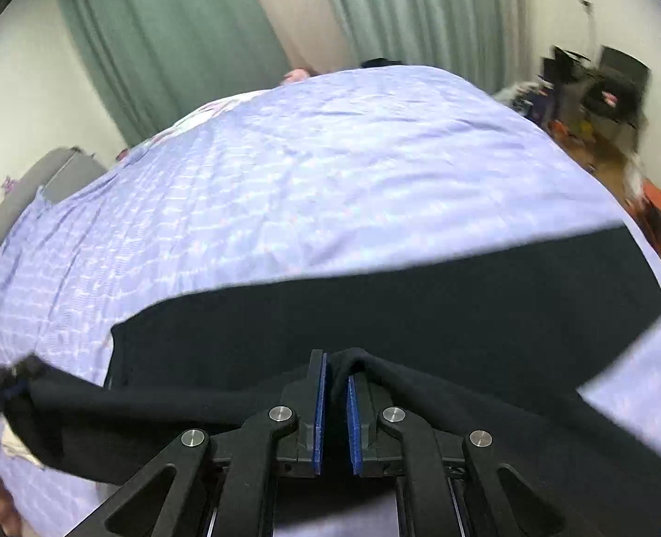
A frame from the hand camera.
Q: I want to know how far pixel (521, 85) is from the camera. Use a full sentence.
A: The distance between the lens and pixel (521, 85) is 145.3 cm.
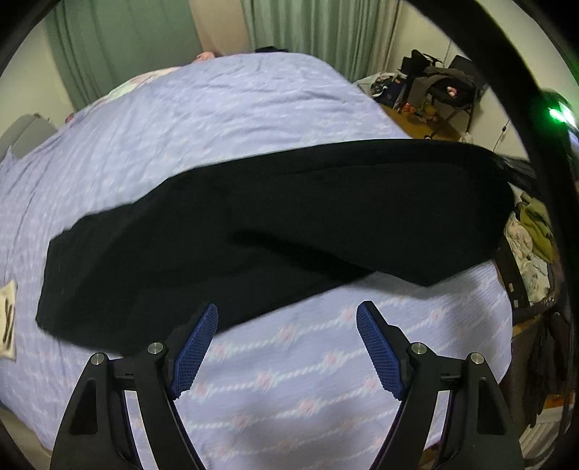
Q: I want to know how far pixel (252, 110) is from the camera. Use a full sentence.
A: The distance between the lens and pixel (252, 110) is 53.5 cm.
